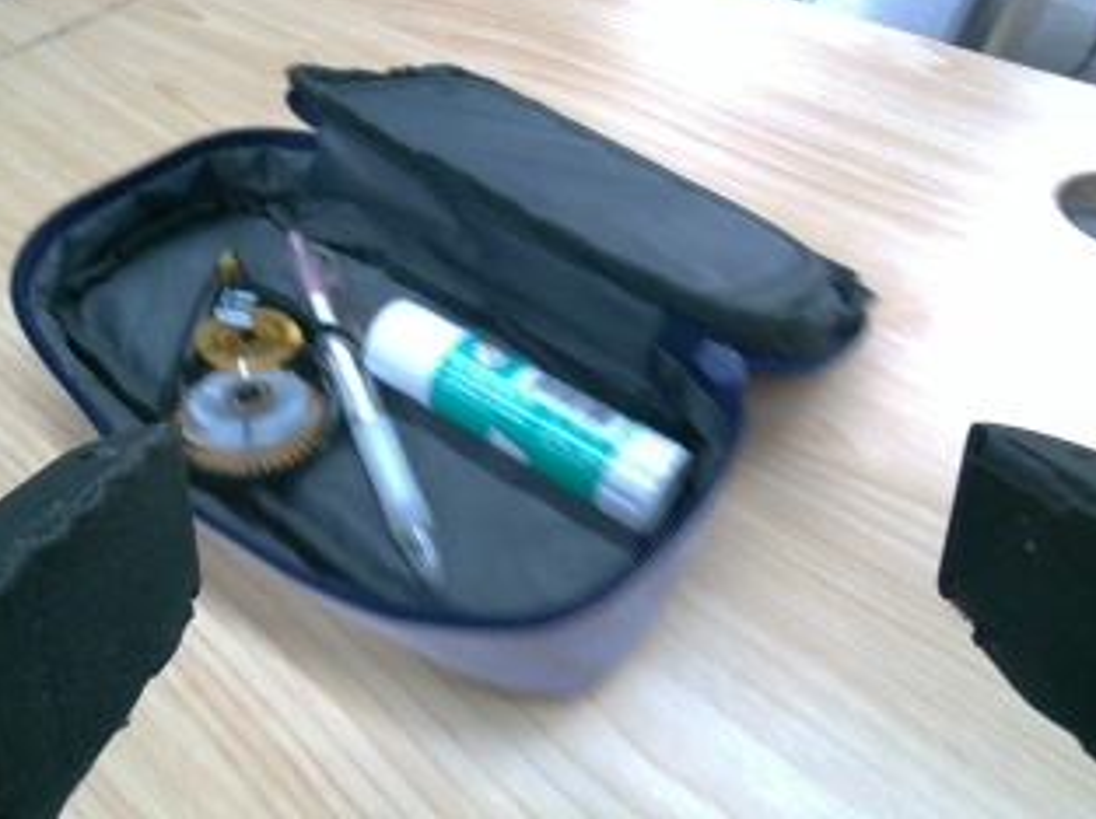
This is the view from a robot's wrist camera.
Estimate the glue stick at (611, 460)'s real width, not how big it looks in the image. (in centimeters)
Approx. 2.3 centimeters.
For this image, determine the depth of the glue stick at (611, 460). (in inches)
Approx. 7.7 inches.
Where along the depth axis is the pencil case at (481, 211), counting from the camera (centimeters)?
Approx. 23.6 centimeters.
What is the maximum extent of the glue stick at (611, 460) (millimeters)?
Approx. 99 millimeters.
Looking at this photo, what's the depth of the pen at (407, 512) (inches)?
Approx. 8.2 inches.
